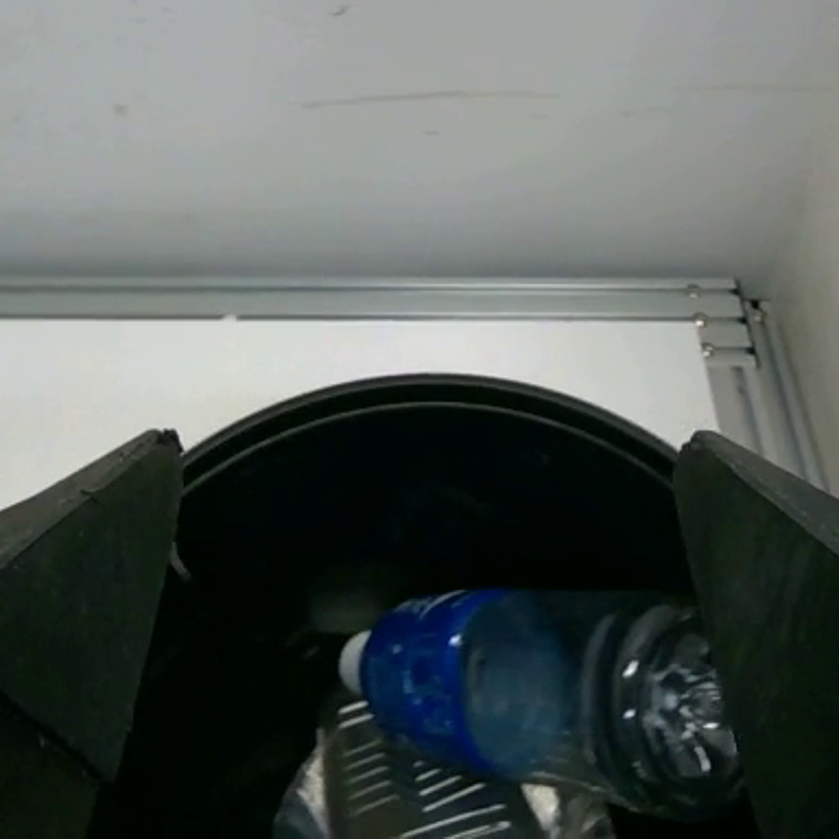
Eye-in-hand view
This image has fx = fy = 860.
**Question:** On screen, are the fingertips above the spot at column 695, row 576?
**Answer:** yes

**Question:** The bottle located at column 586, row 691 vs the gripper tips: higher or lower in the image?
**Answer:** lower

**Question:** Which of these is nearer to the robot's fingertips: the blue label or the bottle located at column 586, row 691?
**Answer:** the bottle

